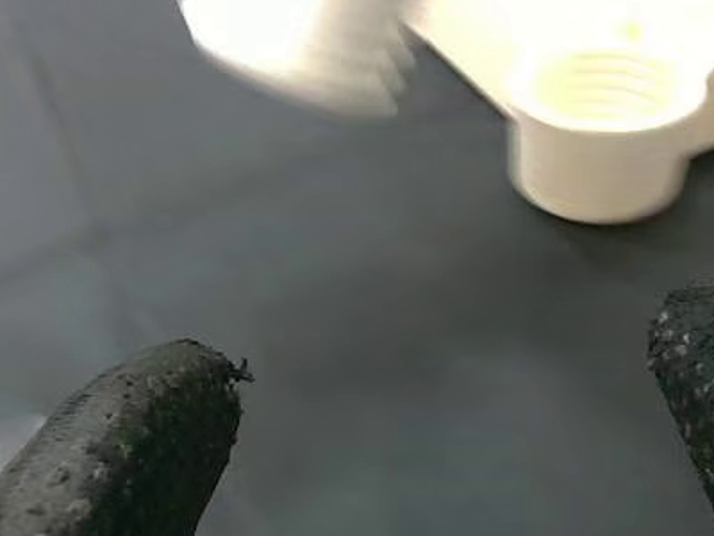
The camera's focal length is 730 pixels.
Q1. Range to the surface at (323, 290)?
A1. roughly 22.0 centimeters

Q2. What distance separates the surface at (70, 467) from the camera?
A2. roughly 6.6 centimeters

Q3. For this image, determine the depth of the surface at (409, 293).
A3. roughly 21.4 centimeters

